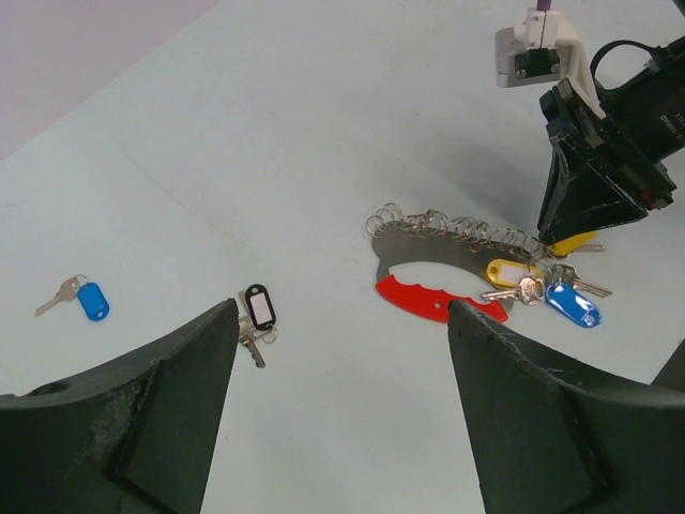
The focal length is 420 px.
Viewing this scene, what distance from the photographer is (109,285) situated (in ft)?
1.422

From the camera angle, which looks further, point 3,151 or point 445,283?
point 3,151

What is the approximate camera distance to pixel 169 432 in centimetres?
9.2

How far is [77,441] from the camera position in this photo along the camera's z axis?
0.061 metres

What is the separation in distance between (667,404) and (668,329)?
0.356 m

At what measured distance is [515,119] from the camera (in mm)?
448

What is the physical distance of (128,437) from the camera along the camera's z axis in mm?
76

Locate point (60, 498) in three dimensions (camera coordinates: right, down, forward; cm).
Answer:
(-4.3, 3.6, 6.2)

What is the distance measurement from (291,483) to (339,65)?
1.523ft

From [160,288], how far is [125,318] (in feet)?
0.142

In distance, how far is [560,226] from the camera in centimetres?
33.4

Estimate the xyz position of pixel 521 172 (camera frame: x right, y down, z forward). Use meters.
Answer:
(0.177, -0.088, 0.419)

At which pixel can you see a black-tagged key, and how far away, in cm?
(257, 308), 39.3 cm

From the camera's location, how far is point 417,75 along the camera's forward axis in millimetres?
496

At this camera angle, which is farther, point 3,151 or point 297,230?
point 3,151

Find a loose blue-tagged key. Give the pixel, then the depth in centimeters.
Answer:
(91, 300), 42.4 centimeters

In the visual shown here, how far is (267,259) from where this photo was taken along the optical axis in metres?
0.420

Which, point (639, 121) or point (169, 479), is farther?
point (639, 121)

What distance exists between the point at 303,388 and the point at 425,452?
112 millimetres
